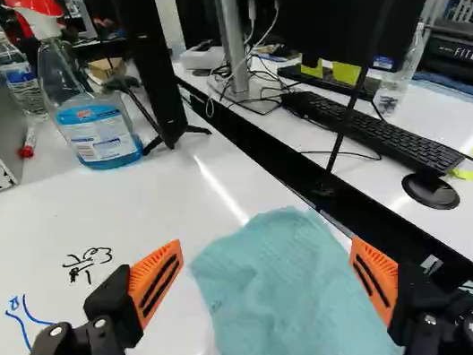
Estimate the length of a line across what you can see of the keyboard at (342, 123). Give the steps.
Real size ≈ 42.1 cm
Edges: (282, 99), (452, 167)
Apparent size = √((452 − 282)² + (167 − 99)²) = 183 px
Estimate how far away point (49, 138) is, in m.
0.50
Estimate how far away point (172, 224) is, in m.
0.32
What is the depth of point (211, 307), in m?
0.24
